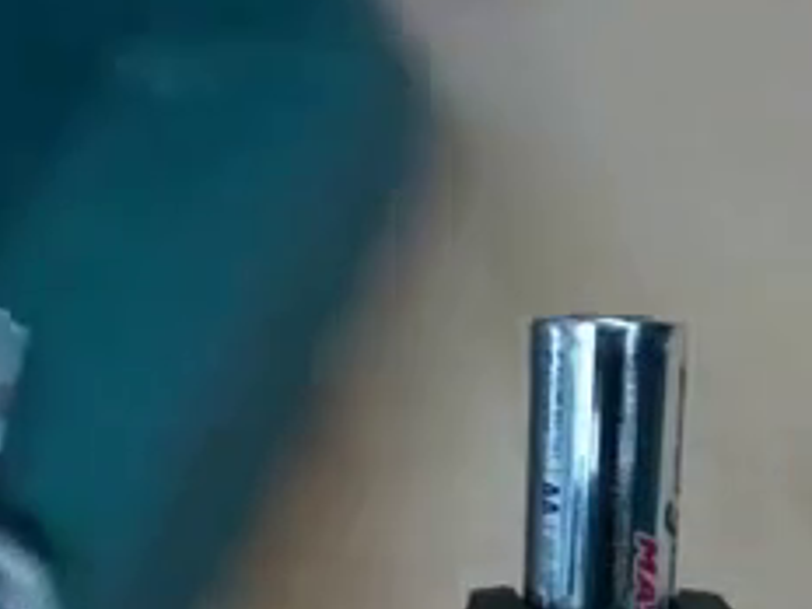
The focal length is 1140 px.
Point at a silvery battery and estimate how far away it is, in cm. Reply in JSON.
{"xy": [600, 477], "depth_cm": 9.6}
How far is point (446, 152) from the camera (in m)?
0.27
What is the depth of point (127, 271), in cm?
29.8
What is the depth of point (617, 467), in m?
0.10
